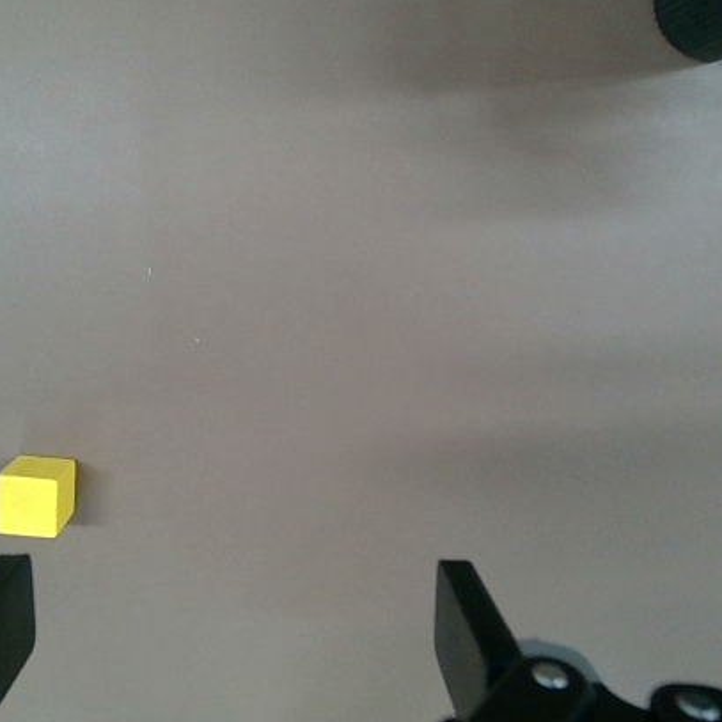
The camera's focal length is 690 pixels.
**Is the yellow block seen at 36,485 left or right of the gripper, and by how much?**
Best guess: 0.181 metres left.

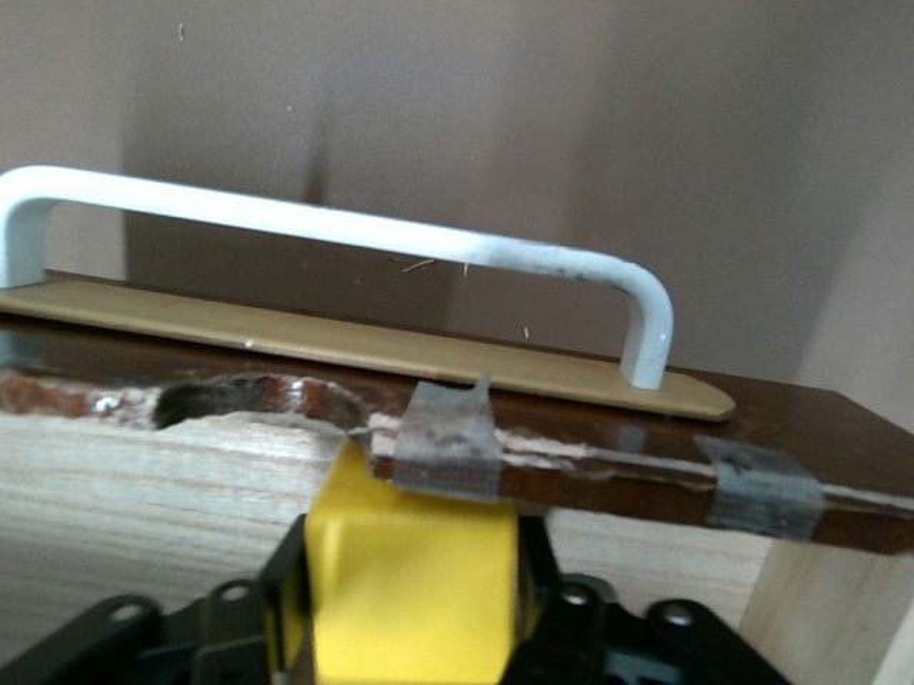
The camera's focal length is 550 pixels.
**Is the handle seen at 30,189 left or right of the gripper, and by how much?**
Best guess: 0.086 metres left.

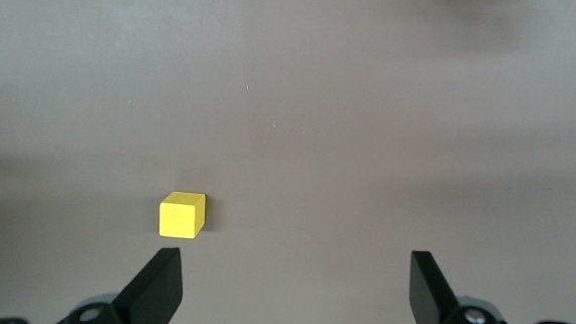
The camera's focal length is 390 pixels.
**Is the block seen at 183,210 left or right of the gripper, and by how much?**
Best guess: 0.181 metres left.

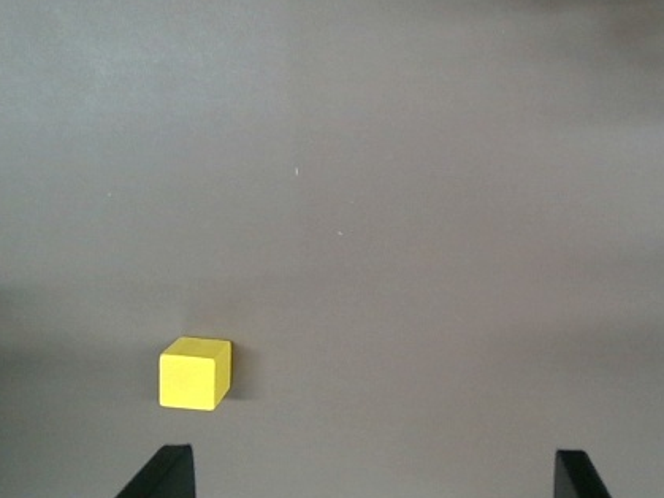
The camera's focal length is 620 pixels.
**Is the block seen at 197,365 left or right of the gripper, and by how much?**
Best guess: 0.180 metres left.

